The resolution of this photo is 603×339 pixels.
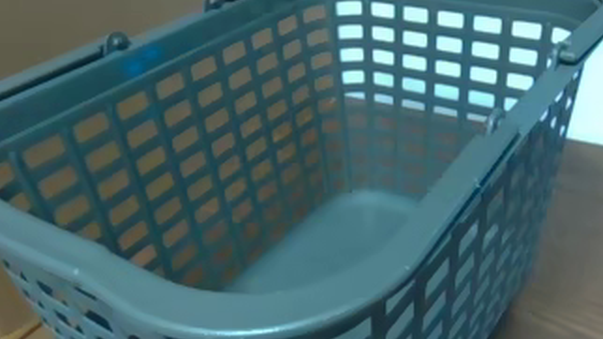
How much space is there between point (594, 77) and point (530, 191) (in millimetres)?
415

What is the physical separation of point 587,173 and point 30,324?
2.089 ft

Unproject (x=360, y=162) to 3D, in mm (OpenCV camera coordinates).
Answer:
(66, -8, 665)

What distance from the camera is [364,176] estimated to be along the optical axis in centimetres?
67.1

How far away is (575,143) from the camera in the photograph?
2.546 ft

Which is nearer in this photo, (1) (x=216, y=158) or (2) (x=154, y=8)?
(1) (x=216, y=158)

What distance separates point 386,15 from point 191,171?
24.2cm

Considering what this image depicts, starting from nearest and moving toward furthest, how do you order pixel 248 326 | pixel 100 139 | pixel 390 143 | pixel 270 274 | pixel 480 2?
pixel 248 326, pixel 100 139, pixel 480 2, pixel 270 274, pixel 390 143

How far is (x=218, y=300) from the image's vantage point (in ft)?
0.65

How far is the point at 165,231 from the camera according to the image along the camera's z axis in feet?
1.60

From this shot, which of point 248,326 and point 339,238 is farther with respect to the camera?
point 339,238

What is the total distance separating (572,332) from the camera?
51.1 cm

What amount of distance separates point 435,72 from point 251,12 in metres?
0.18

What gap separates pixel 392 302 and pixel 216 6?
31.0cm

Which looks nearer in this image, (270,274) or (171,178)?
(171,178)

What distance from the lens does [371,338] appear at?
0.806 ft

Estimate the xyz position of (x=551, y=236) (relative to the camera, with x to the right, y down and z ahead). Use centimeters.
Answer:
(26.7, 7.2, 62.5)

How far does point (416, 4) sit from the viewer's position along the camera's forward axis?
0.55 meters

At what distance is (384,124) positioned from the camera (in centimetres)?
63.0

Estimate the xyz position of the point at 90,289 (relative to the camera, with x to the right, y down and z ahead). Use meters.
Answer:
(-0.072, 0.042, 0.216)

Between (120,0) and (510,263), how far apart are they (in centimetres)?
43.2

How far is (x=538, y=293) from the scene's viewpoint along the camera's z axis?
21.94 inches

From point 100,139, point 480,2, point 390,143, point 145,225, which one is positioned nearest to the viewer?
point 100,139
